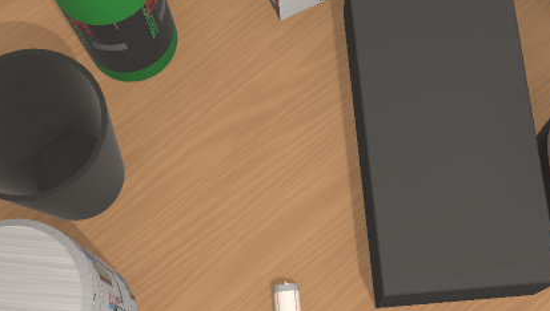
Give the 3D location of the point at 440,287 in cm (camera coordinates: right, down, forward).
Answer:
(8.3, 6.6, 41.2)

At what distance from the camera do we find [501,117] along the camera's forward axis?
0.437 meters

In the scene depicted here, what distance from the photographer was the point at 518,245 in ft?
1.367

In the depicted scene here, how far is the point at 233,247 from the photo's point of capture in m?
0.476

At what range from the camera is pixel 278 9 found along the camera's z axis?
1.653 feet

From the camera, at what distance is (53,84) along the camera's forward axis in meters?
0.441

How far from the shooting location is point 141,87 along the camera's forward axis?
50.7cm

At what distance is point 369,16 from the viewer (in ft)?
1.499

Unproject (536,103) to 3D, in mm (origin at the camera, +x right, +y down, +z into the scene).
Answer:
(155, -31, 495)

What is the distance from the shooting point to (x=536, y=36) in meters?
0.507
